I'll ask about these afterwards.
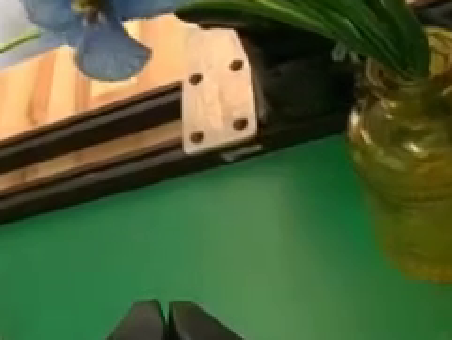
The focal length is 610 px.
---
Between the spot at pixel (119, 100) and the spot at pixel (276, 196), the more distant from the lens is the spot at pixel (119, 100).
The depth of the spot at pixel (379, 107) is 258 mm.
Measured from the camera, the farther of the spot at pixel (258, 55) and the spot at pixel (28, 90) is the spot at pixel (28, 90).
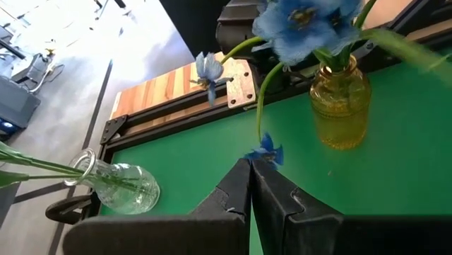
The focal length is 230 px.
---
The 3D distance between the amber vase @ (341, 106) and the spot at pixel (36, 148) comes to 2922 mm.
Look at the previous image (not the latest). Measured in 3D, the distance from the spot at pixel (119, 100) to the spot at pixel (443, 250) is 268 mm.
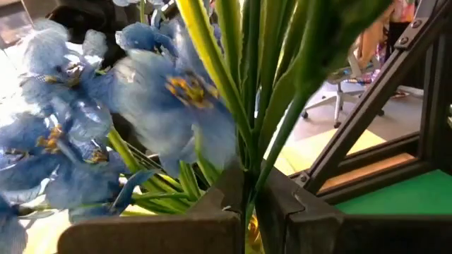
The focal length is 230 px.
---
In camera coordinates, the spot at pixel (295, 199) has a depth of 66 mm.
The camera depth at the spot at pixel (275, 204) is 68 mm.
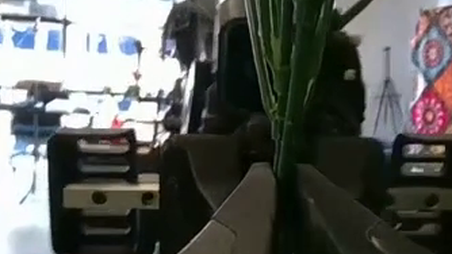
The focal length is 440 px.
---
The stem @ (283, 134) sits 103 mm from the camera.
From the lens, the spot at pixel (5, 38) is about 3989 mm away.
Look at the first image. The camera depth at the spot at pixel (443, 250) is 300 mm.
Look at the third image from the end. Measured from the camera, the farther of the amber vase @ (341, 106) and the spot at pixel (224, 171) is the spot at pixel (224, 171).
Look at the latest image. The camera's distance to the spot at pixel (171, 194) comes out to 173 mm.
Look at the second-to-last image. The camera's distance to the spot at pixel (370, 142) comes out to 417 mm.
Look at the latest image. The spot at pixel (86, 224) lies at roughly 200 mm from the camera.
